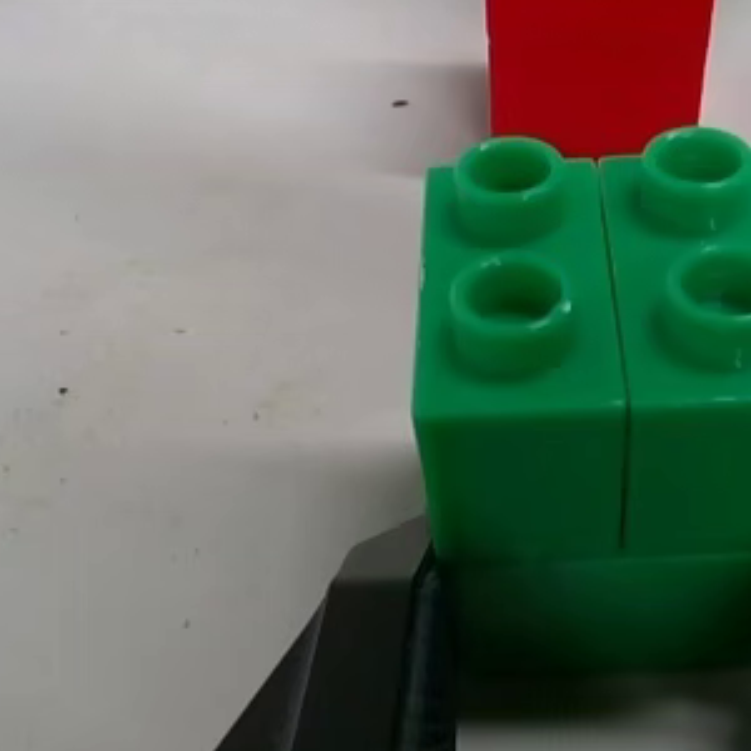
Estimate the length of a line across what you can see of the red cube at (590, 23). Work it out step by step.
True span ≈ 3.0 cm
Edge pixels: (486, 23), (712, 23)
Span in pixels = 712 - 486 = 226 px
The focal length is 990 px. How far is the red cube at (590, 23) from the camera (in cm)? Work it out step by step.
Depth = focal length × true span / span in pixels = 990 × 3.0 / 226 = 13.1 cm
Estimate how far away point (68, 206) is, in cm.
14.4
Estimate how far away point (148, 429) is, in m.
0.117
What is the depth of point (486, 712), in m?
0.090
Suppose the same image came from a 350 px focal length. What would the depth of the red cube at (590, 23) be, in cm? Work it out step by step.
Depth = focal length × true span / span in pixels = 350 × 3.0 / 226 = 4.6 cm
